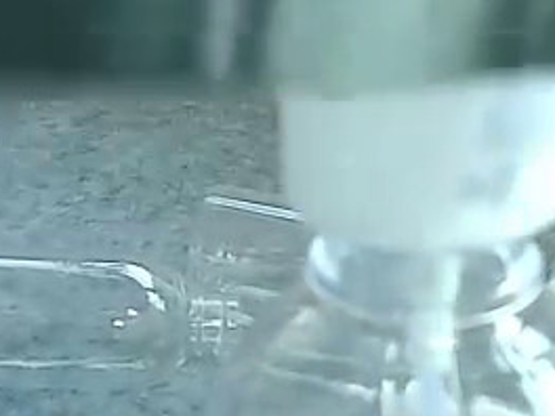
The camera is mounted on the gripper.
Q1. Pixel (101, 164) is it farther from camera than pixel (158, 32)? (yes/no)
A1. Yes.

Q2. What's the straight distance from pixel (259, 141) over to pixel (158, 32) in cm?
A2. 35.1

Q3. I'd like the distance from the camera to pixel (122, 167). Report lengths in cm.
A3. 40.4

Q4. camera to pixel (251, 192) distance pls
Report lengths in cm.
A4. 39.0

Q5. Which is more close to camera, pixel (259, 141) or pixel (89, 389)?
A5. pixel (89, 389)

